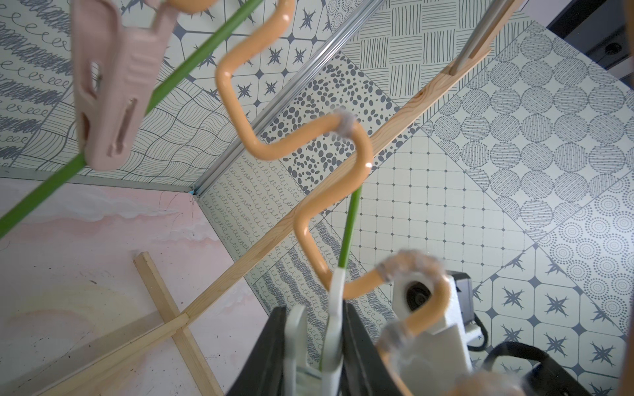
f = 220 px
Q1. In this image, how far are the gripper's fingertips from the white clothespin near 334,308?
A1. 1.6 centimetres.

